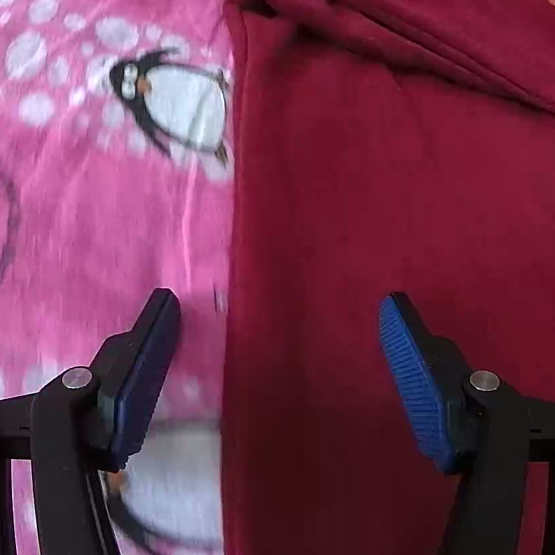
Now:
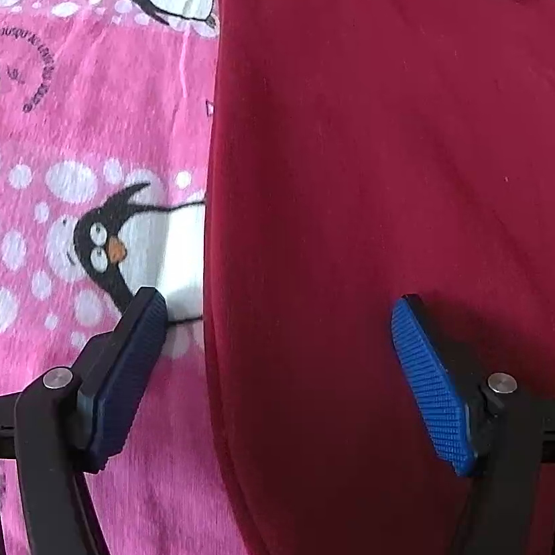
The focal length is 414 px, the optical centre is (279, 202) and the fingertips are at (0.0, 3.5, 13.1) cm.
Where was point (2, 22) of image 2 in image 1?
out of view
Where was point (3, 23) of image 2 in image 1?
out of view
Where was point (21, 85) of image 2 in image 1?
out of view
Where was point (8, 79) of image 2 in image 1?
out of view
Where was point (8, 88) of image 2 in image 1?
out of view
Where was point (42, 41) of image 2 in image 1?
[5, 164]
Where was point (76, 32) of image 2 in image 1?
[51, 155]
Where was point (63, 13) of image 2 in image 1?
[34, 117]
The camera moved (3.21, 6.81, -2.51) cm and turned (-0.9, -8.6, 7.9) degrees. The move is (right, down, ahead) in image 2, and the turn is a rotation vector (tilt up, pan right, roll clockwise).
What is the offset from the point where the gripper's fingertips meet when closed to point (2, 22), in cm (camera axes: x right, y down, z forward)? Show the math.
Same point in image 1: out of view, so can't triangulate
Estimated depth ≈ 14.9 cm
Right of the camera ≈ -13.0 cm
Down from the camera ≈ -8.5 cm
From the fingertips = (right, down, depth) - fingertips = (-13.0, -8.5, 14.9) - (0.0, 3.5, 13.1) = (-13.0, -12.0, 1.8) cm
Between the fingers? no
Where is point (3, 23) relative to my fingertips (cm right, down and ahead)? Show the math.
Same point in image 1: out of view, so can't triangulate
Estimated depth ≈ 14.9 cm
Right of the camera ≈ -13.0 cm
Down from the camera ≈ -8.4 cm
From the fingertips = (right, down, depth) - fingertips = (-13.0, -8.4, 14.9) - (0.0, 3.5, 13.1) = (-13.0, -11.9, 1.8) cm
Between the fingers? no
